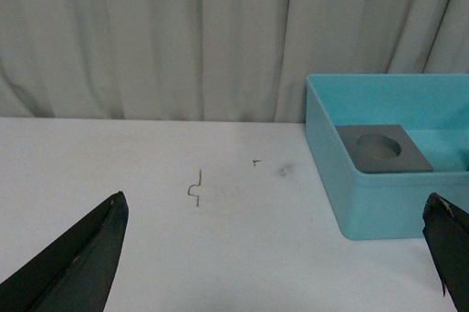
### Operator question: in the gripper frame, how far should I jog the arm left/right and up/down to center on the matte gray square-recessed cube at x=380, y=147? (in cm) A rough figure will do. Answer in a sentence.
It's 17 centimetres to the right and 18 centimetres down in the gripper's frame.

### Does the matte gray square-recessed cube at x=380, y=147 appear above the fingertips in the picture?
Yes.

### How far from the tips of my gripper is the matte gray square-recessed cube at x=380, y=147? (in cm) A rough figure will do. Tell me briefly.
roughly 37 centimetres

